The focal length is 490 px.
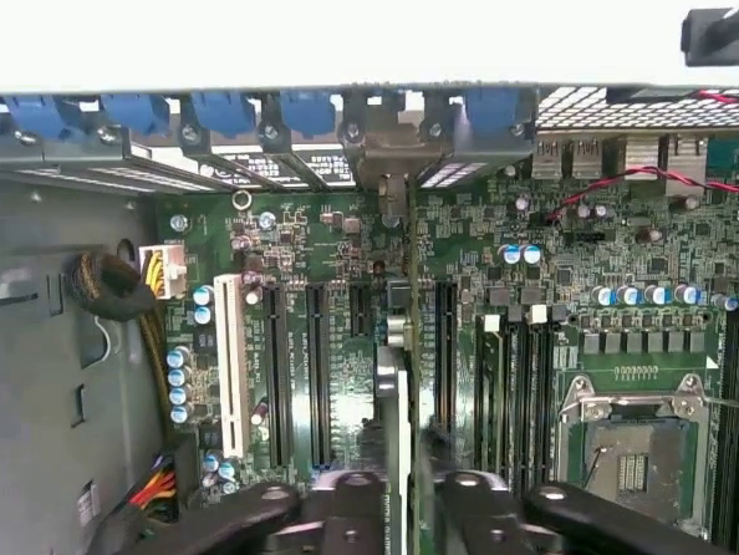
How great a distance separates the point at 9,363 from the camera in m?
0.148

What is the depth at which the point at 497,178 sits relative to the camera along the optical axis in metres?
0.229

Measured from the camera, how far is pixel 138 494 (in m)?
0.202

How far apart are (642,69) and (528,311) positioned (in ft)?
0.511

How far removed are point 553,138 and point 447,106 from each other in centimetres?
10.1

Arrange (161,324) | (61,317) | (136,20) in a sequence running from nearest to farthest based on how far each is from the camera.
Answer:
(136,20) → (61,317) → (161,324)

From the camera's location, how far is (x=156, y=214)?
0.232 metres

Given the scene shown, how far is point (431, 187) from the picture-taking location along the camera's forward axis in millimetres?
222

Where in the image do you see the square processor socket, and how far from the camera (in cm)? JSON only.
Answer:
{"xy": [630, 453], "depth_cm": 24.0}

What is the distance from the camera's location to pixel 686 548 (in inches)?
3.11

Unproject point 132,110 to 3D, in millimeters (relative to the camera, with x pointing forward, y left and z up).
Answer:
(112, 53, 38)

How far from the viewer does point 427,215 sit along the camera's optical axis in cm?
23.2

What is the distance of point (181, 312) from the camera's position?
0.236 m

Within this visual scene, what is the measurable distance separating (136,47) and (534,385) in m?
0.218

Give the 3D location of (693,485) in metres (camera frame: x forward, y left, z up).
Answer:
(0.242, -0.165, -0.106)

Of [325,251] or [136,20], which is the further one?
[325,251]

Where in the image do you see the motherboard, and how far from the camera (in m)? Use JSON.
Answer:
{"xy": [342, 251], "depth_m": 0.234}

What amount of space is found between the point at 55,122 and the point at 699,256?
262 millimetres

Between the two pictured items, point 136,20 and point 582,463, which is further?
point 582,463

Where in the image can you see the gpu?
(411, 284)
